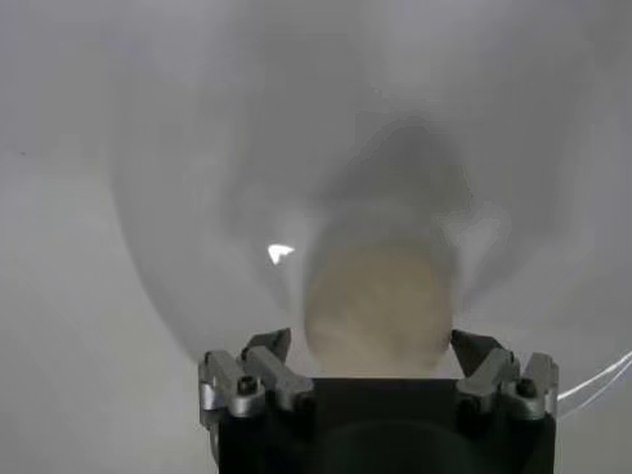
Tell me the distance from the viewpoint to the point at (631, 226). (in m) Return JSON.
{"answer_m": 0.224}
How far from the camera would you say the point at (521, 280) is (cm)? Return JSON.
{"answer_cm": 23.8}
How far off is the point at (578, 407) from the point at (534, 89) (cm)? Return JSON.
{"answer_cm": 19.6}
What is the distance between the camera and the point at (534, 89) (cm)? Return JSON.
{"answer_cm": 21.8}
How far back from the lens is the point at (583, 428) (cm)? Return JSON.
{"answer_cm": 25.3}
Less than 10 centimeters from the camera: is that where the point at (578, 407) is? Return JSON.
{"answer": false}
